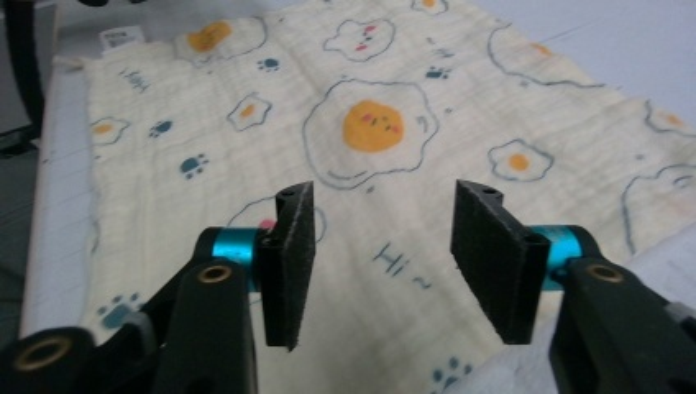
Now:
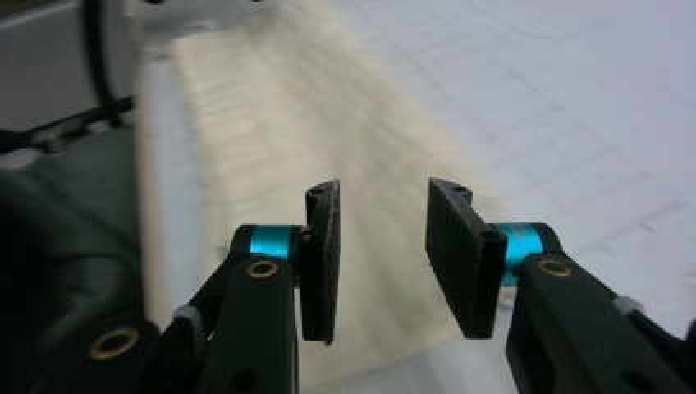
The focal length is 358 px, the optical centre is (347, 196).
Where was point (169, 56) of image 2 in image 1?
[83, 67]
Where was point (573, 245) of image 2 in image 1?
hidden
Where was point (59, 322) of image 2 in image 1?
out of view
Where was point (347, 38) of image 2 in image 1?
[286, 47]
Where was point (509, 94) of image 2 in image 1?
[462, 108]
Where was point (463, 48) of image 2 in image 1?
[412, 57]
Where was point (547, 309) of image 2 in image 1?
on the gripper
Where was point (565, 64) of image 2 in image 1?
[521, 74]
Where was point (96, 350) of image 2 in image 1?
on the gripper
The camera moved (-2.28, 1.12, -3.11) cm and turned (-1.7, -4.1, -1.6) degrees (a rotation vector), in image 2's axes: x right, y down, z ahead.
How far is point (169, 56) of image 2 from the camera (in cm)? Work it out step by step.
In image 1: (83, 67)
Lens distortion: small
With the camera's turn undone = (83, 67) rotated by (1.7, 4.1, 1.6) degrees = (122, 55)
Shift in x = 122 − 169 = -47 px
Pixels from centre = 122 − 347 = -225 px
Depth = (focal length × move right − pixels from centre × move ahead) ÷ shift = (358 × (-2.28) − (-225) × (-3.11)) ÷ (-47) = (-816.24 − 699.75) ÷ (-47) = -1515.99 ÷ (-47) = 32.3 cm
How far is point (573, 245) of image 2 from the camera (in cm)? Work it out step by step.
In image 1: hidden, so can't triangulate
Depth by eye ≈ 16.0 cm
